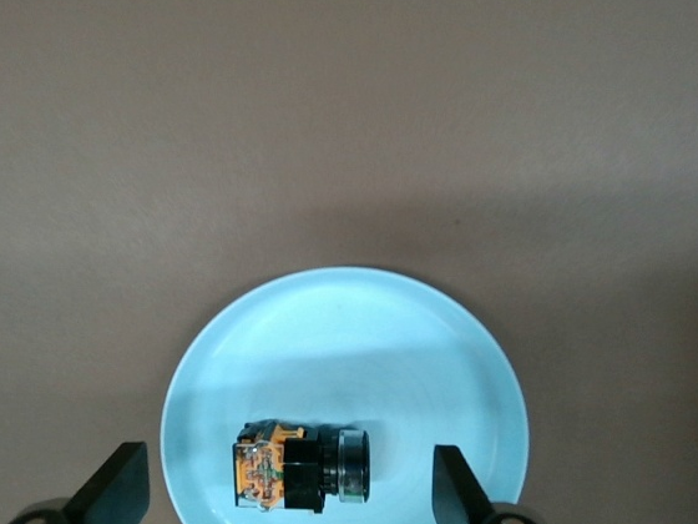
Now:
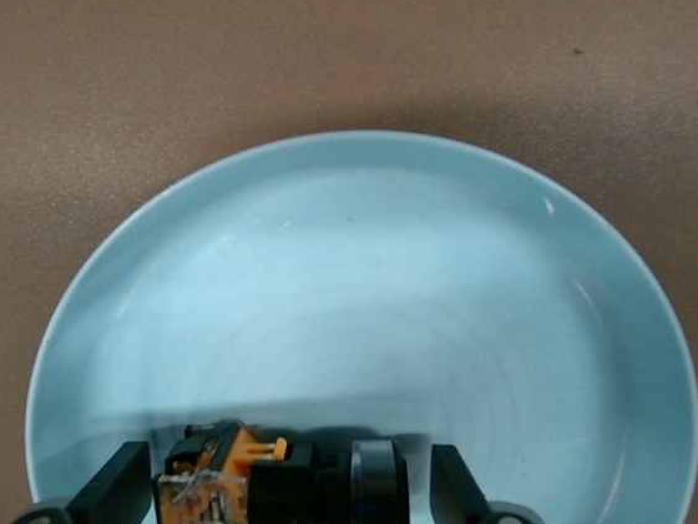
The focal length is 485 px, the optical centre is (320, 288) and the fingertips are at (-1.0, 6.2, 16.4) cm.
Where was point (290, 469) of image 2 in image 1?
[306, 442]
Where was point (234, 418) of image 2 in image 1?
[273, 418]
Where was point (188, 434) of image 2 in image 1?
[248, 426]
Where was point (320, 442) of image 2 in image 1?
[322, 430]
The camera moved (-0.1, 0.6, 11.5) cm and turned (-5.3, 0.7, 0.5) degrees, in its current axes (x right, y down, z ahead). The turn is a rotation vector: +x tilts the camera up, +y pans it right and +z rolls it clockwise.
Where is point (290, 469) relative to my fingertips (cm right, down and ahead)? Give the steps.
In image 1: (306, 442)
Lens distortion: small
With the camera's turn undone = (306, 442) rotated by (5.3, -0.7, -0.5) degrees = (302, 394)
Parallax in y = 394 - 469 = -75 px
Pixels from centre = 394 - 288 = 106 px
Depth = (focal length × move down - pixels from centre × move ahead) / parallax = (485 × 0.6 - 106 × 11.5) / (-75) = (291 - 1219) / (-75) = -928 / (-75) = 12.4 cm
Right of the camera = (x - centre x) × depth / focal length = (290 - 320) × 12.4 / 485 = -0.8 cm
Down from the camera = (y - centre y) × depth / focal length = (469 - 288) × 12.4 / 485 = 4.6 cm
From the fingertips = (right, down, depth) - fingertips = (-0.8, 4.6, 12.4) - (-1.0, 6.2, 16.4) = (0.2, -1.6, -4.0) cm
Between the fingers? no
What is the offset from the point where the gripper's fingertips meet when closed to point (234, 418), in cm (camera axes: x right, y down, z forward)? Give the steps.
In image 1: (273, 418)
Lens distortion: small
With the camera's turn undone = (273, 418) rotated by (5.3, -0.7, -0.5) degrees = (269, 371)
Parallax in y = 371 - 418 = -47 px
Pixels from centre = 371 - 288 = 83 px
Depth = (focal length × move down - pixels from centre × move ahead) / parallax = (485 × 0.6 - 83 × 11.5) / (-47) = (291 - 954.5) / (-47) = -663.5 / (-47) = 14.1 cm
Right of the camera = (x - centre x) × depth / focal length = (234 - 320) × 14.1 / 485 = -2.5 cm
Down from the camera = (y - centre y) × depth / focal length = (418 - 288) × 14.1 / 485 = 3.8 cm
From the fingertips = (right, down, depth) - fingertips = (-2.5, 3.8, 14.1) - (-1.0, 6.2, 16.4) = (-1.5, -2.4, -2.3) cm
Between the fingers? no
